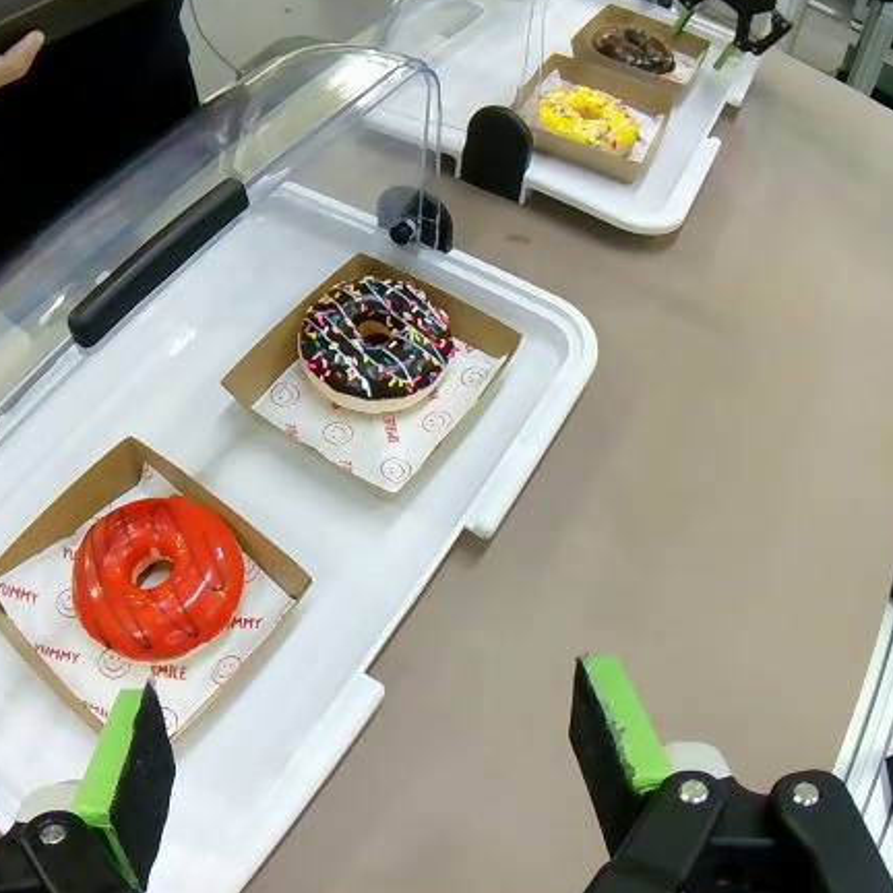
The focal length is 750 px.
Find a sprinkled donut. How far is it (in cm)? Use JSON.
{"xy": [377, 350], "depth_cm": 44.3}
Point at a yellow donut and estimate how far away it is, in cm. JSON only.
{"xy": [588, 116], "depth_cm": 59.3}
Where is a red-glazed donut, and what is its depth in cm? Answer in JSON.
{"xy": [160, 623], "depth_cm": 35.8}
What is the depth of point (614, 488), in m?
0.440
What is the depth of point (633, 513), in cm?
43.2
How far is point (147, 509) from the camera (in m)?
0.393
